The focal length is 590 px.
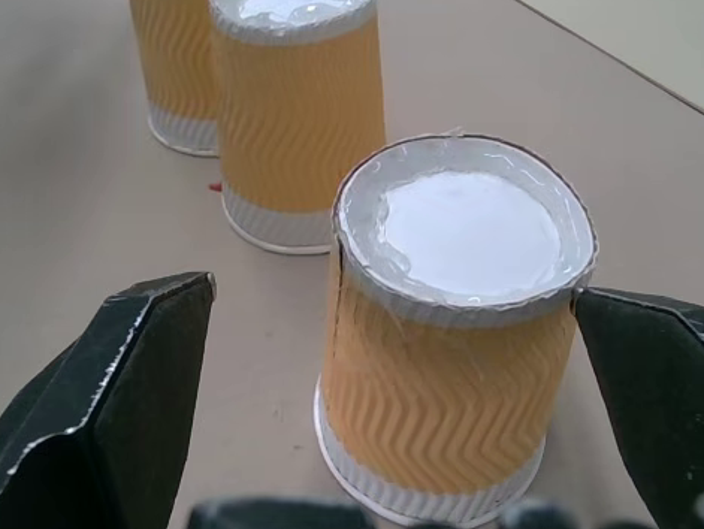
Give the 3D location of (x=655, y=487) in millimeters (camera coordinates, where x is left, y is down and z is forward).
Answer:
(-42, 31, 81)

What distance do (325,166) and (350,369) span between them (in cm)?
8.9

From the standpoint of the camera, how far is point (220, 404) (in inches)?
7.42

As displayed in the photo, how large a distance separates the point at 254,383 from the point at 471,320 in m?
0.103

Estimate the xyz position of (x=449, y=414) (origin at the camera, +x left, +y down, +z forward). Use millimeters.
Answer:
(-21, 33, 128)

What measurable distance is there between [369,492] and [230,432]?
49mm

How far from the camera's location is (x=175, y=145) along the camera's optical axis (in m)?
0.272

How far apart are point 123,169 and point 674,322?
0.815 ft

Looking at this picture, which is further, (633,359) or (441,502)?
(441,502)

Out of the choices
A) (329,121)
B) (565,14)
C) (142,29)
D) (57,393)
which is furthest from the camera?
(565,14)

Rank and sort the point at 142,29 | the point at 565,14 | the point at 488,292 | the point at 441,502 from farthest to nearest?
1. the point at 565,14
2. the point at 142,29
3. the point at 441,502
4. the point at 488,292

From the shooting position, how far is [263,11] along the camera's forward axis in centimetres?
18.2

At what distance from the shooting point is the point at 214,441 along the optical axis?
180 millimetres

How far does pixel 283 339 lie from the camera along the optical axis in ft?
0.670

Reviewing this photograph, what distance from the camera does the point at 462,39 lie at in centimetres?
34.7

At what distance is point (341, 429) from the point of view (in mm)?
156

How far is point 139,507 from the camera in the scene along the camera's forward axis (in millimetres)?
67

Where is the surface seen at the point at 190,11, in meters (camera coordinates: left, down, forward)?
(0.062, -0.097, 0.224)

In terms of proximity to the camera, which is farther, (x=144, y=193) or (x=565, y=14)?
(x=565, y=14)

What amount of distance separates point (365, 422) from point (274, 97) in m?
0.107

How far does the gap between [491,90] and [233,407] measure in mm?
215

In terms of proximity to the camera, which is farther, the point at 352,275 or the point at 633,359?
the point at 352,275

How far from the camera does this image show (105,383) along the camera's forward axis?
63 millimetres
